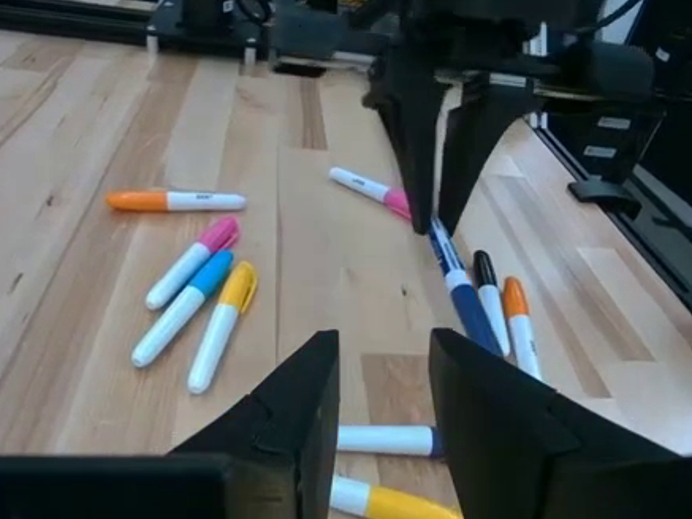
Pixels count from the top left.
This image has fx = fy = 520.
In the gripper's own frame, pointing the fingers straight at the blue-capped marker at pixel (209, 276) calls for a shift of 8 centimetres left and 5 centimetres down.
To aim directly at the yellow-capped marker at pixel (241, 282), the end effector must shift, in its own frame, down.
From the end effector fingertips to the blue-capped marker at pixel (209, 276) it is 19 centimetres.
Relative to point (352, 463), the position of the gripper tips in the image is higher.
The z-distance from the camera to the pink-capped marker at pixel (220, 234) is 31 centimetres.
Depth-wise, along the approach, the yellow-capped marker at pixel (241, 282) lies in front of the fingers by 16 centimetres.
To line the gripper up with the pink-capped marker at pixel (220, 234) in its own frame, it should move 8 centimetres left and 3 centimetres down.
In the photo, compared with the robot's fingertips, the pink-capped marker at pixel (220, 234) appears higher.
